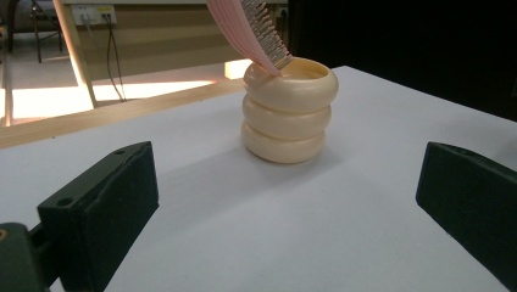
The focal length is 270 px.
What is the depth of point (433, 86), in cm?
106.3
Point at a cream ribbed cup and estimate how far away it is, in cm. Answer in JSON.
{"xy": [288, 100], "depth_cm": 25.6}
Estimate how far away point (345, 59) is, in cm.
131.7
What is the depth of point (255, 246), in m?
0.214
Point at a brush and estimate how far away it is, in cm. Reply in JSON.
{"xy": [242, 16], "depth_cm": 20.4}
